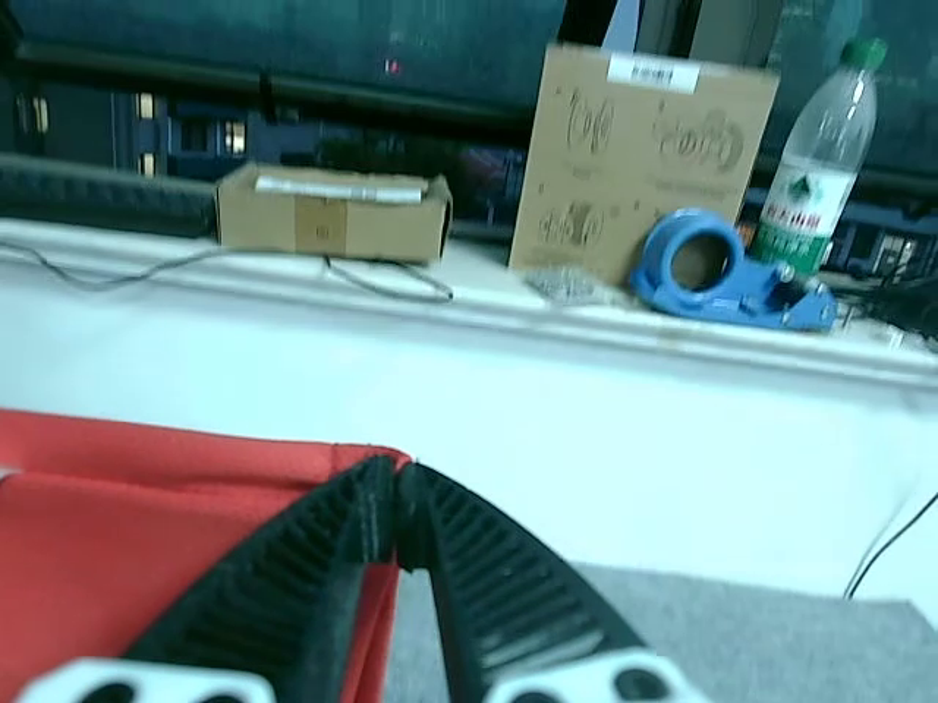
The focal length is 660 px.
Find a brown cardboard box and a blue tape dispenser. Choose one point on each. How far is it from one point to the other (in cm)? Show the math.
Brown cardboard box: pixel (331, 208), depth ~ 55.9 cm
Blue tape dispenser: pixel (726, 270), depth ~ 55.5 cm
Difference in the image plane ~ 33.3 cm
Depth difference = 55.9 - 55.5 = 0.4 cm
Distance = sqrt(difference in the image plane**2 + depth difference**2) = sqrt(33.3**2 + 0.4**2) = 33.3 cm
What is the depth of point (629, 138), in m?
0.56
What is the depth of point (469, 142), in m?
0.82
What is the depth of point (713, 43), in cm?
73.3
